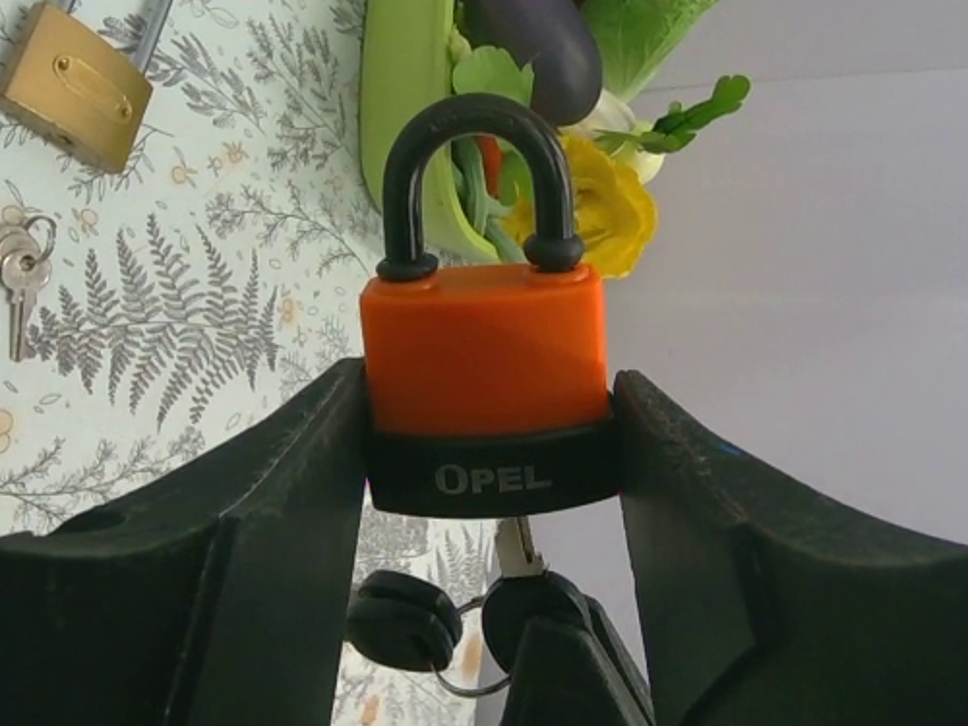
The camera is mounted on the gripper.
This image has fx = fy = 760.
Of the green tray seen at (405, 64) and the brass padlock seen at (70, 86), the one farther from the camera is the green tray.
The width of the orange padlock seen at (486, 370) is 0.041 metres.
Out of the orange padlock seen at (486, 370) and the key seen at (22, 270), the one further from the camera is the key.
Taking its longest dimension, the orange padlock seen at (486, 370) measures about 0.071 metres.
